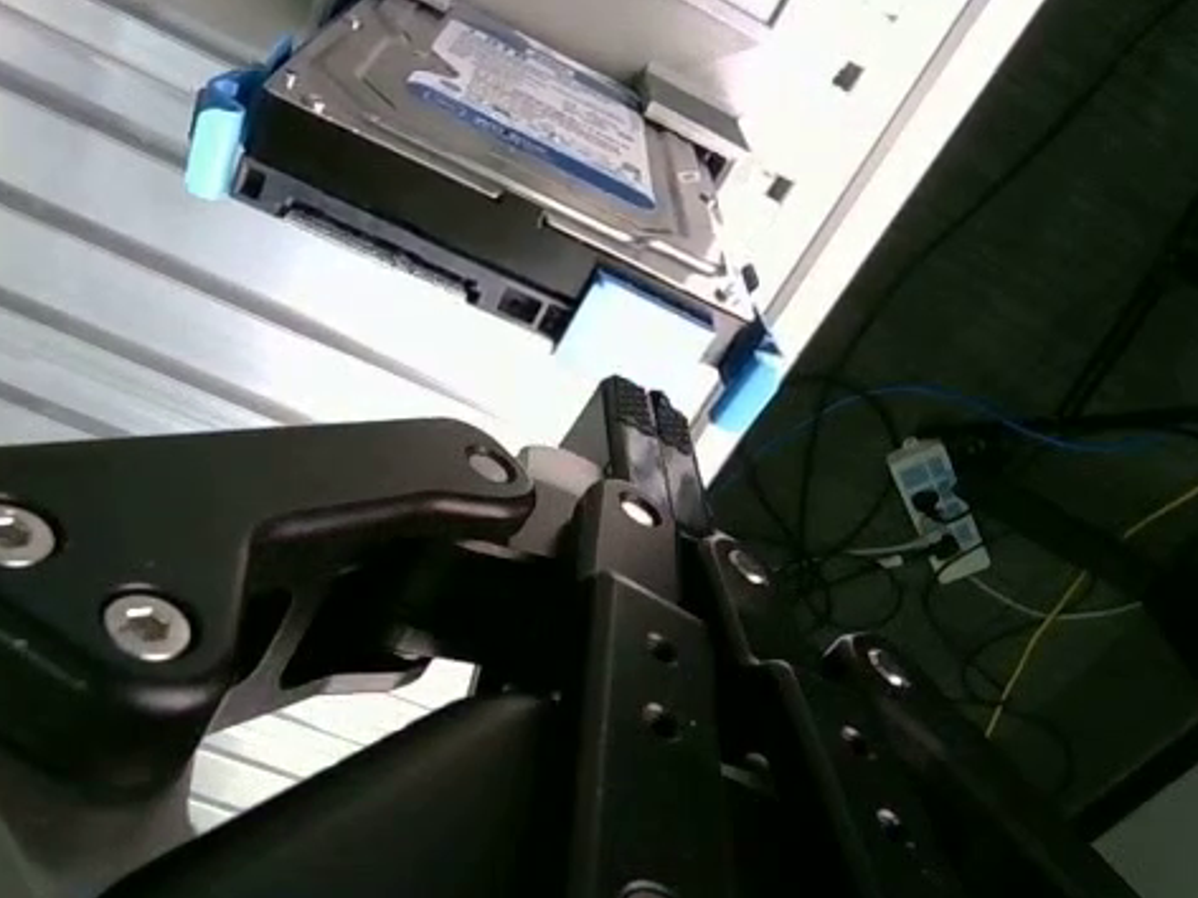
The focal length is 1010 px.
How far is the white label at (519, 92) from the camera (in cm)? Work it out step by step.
Real span ~ 5.8 cm
Opposite edges: (436, 50), (648, 158)
Span in the image = sqrt((648 - 436)**2 + (158 - 50)**2) = 238 px
Distance = focal length * real span / span in the image = 1010 * 5.8 / 238 = 24.6 cm
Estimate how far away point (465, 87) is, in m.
0.227
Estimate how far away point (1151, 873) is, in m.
1.632
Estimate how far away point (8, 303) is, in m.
0.368
